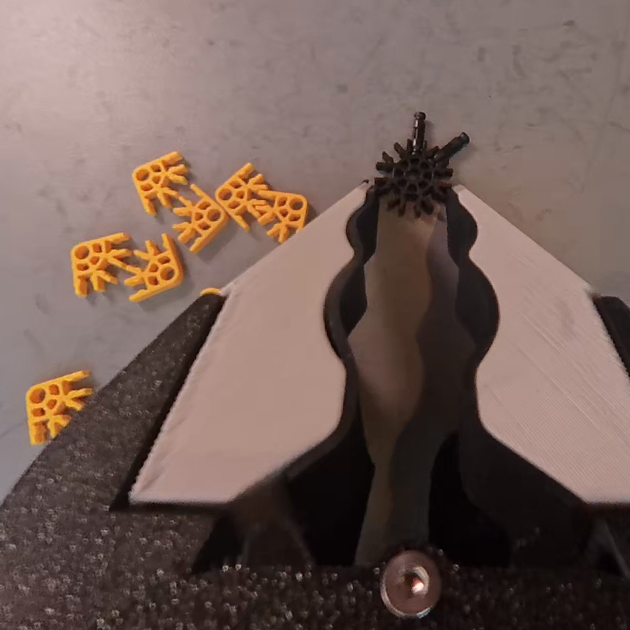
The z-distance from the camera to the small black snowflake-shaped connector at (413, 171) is 14.9 centimeters.
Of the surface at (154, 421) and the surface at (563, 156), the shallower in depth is the surface at (154, 421).
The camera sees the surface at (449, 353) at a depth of 14.2 centimeters.
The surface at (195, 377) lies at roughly 8.6 centimeters from the camera.
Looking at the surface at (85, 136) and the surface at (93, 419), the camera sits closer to the surface at (93, 419).
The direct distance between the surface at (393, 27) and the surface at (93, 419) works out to 14.2 centimeters.
